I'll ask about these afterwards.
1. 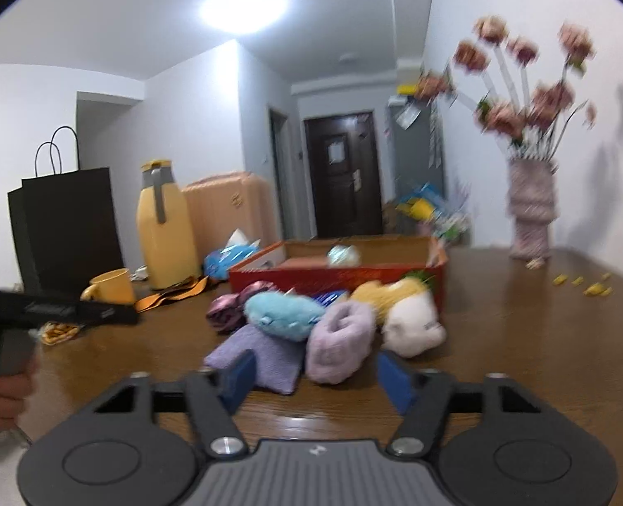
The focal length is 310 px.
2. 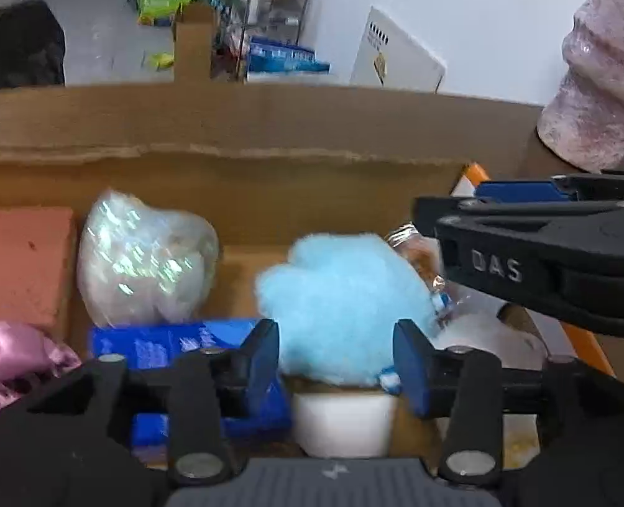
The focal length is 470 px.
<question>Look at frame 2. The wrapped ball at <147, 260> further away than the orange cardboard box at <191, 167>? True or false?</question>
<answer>False.</answer>
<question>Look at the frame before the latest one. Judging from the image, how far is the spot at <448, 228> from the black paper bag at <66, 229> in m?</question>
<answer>Approx. 2.153 m.</answer>
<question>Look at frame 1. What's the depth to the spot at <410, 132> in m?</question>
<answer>Approx. 2.957 m.</answer>
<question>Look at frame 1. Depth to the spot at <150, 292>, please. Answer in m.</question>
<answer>Approx. 0.670 m.</answer>
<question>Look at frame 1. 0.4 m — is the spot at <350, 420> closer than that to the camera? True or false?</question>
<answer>True.</answer>
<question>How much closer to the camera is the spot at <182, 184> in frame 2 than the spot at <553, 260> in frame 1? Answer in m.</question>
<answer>0.348 m.</answer>
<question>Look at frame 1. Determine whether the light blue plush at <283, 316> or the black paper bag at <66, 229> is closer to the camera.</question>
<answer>The light blue plush.</answer>
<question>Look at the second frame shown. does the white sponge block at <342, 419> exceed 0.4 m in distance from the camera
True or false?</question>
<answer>False.</answer>
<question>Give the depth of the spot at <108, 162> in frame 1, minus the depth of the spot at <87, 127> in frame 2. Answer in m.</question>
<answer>3.123 m.</answer>
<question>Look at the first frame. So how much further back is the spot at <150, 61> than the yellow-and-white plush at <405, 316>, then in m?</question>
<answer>Approx. 2.360 m.</answer>
